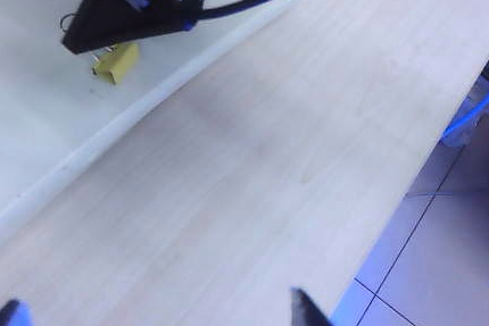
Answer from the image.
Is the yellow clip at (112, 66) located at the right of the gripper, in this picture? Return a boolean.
false

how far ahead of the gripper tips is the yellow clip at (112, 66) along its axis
7.9 in

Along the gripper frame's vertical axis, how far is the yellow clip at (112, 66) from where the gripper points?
1.8 in down

